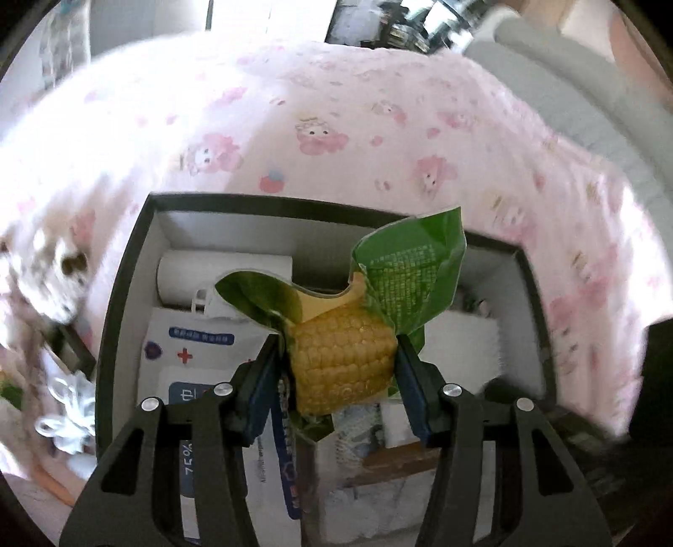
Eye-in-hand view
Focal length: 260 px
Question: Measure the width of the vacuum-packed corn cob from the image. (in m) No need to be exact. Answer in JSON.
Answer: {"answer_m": 0.05}

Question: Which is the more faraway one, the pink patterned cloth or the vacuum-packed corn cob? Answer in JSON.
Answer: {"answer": "pink patterned cloth"}

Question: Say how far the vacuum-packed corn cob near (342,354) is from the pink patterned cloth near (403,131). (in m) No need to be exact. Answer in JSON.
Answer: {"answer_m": 0.41}

